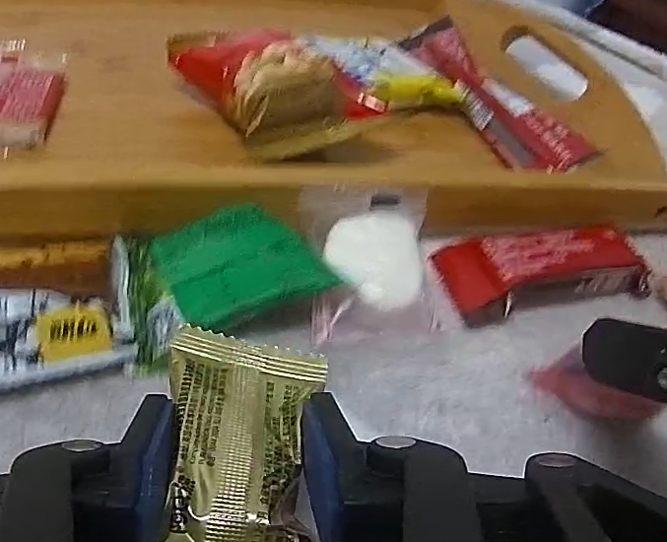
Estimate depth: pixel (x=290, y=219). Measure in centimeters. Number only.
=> 24.4
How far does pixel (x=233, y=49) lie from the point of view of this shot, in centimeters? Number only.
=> 28.9
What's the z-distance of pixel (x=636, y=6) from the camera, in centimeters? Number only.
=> 72.3
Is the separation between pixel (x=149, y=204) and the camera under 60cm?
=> yes
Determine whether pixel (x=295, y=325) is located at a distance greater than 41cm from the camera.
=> no
